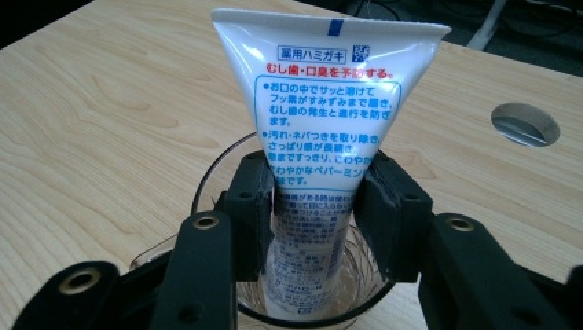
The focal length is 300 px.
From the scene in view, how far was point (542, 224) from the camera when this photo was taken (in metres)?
0.197

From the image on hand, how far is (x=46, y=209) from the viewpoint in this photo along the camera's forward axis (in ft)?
0.754

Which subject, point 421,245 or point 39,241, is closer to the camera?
point 421,245

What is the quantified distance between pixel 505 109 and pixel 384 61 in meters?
0.254

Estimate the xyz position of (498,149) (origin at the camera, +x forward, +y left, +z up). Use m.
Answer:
(0.233, -0.163, 0.012)

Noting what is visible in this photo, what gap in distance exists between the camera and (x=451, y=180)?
8.67 inches

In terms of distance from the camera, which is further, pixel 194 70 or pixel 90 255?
pixel 194 70

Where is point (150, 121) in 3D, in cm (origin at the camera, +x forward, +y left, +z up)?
(27.8, 13.1, 4.0)

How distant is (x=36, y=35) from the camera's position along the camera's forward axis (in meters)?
0.384

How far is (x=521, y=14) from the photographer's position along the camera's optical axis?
1452mm

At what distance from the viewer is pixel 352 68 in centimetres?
7.2

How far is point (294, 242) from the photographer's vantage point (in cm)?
8.9

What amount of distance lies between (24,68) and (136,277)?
0.417m

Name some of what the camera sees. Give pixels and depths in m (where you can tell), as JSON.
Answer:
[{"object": "clear glass", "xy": [226, 171]}, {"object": "toothpaste tube", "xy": [323, 103], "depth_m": 0.075}]

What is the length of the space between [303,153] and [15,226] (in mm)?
259

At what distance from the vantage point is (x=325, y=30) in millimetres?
69

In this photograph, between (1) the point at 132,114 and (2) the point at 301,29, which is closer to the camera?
(2) the point at 301,29

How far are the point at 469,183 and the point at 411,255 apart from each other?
0.175m
